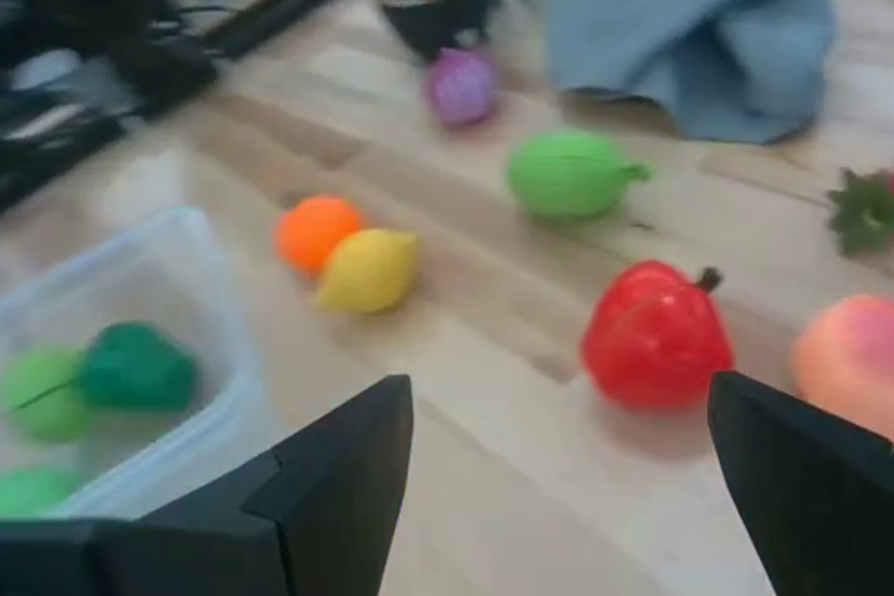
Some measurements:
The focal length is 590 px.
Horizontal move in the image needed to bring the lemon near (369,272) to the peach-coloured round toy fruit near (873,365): right.
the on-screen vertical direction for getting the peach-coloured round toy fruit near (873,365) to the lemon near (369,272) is up
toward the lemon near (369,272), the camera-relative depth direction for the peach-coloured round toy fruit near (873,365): farther
